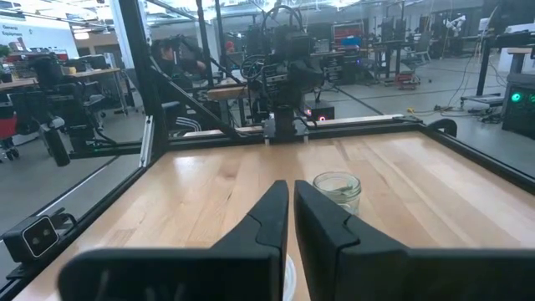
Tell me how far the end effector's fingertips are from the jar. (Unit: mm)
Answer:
335
